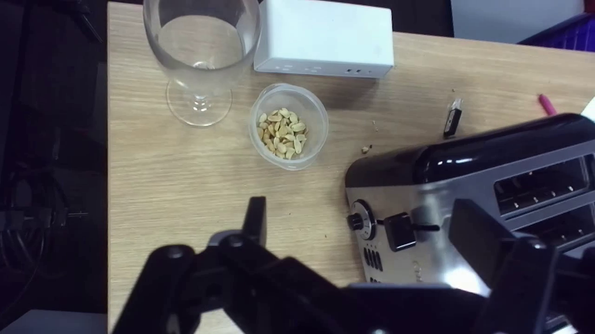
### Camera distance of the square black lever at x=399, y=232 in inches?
13.1 inches or so.

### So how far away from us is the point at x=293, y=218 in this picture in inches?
About 17.9 inches from the camera.

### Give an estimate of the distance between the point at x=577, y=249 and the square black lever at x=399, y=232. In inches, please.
7.8 inches or so.

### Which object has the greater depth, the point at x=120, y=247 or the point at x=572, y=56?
The point at x=572, y=56 is the farther one.

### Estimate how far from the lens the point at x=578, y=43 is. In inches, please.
Depth: 40.6 inches.

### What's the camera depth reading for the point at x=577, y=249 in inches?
The point at x=577, y=249 sits about 14.2 inches away.

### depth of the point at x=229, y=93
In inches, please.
17.2 inches from the camera.

